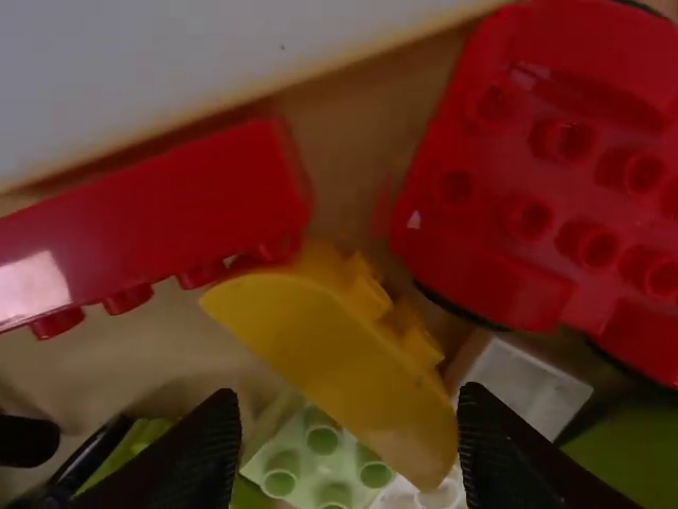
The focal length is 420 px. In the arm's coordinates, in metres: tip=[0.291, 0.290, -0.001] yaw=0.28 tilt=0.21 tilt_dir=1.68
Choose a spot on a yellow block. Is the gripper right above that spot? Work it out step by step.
Yellow block: pixel (339, 361)
Spot straight below the gripper: (350, 408)
Offset right in the picture: about -0.003 m
Offset up in the picture: about 0.019 m
Picture right, in the arm's axes = (cos(yaw), sin(yaw)) = (cos(0.28), sin(0.28)) = (0.961, 0.276)
Picture up, in the arm's axes = (-sin(yaw), cos(yaw)) = (-0.276, 0.961)
Move = offset right * picture right + offset up * picture up = -0.003 * (0.961, 0.276) + 0.019 * (-0.276, 0.961) = (-0.008, 0.017) m
New position = tip + move = (0.291, 0.290) + (-0.008, 0.017) = (0.283, 0.307) m
Length of the move = sqrt((-0.008)^2 + 0.017^2) = 0.019 m
Lined up (within 0.02 m)? 0.019 < 0.02, so yes
